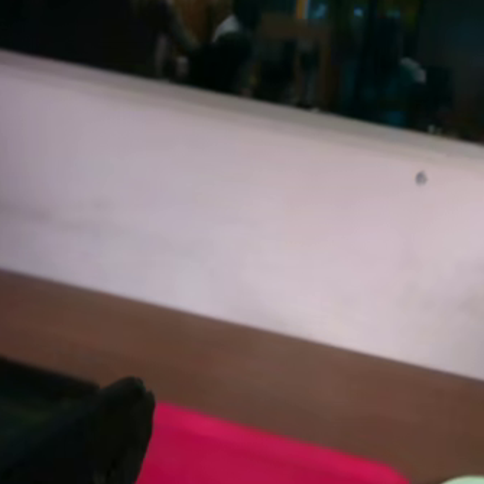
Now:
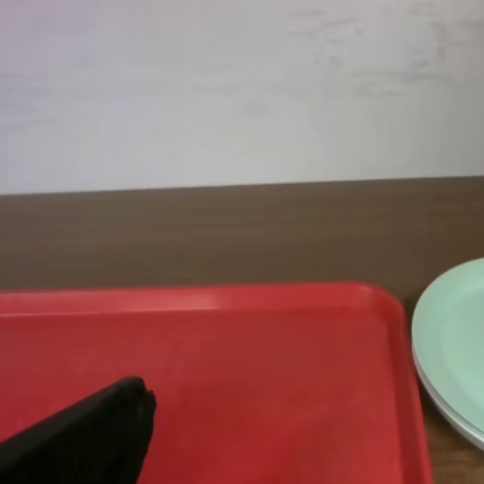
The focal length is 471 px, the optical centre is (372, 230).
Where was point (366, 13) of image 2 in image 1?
[443, 260]
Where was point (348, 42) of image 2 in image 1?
[426, 274]
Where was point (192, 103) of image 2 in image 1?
[310, 281]
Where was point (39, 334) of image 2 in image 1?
[191, 440]
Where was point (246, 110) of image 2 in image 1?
[344, 295]
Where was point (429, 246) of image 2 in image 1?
[444, 442]
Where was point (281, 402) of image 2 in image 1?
out of view
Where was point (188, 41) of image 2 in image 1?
[321, 246]
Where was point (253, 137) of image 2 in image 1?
[343, 313]
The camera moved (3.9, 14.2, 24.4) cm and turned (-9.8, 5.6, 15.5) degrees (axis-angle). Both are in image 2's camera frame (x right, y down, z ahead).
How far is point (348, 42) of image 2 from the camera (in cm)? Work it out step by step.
Same point in image 1: (426, 274)
Lens distortion: small
Corrected for the turn = (426, 274) rotated by (9.8, -5.6, -15.5) degrees = (379, 184)
Parallax in y = 184 - 42 = 142 px
Pixels from centre = 184 - 230 = -46 px
Depth = (focal length * move down - pixels from centre * move ahead) / parallax = (471 * 14.2 - (-46) * 24.4) / 142 = (6688.2 - (-1122.4)) / 142 = 7810.6 / 142 = 55.0 cm
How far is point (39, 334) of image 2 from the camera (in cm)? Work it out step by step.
Same point in image 1: (191, 440)
Lens distortion: small
Corrected for the turn = (191, 440) rotated by (9.8, -5.6, -15.5) degrees = (202, 400)
Parallax in x = 202 - 39 = 163 px
Pixels from centre = 202 - 372 = -170 px
Depth = (focal length * move right - pixels from centre * move ahead) / parallax = (471 * 3.9 - (-170) * 24.4) / 163 = (1836.9 - (-4148)) / 163 = 5984.9 / 163 = 36.7 cm
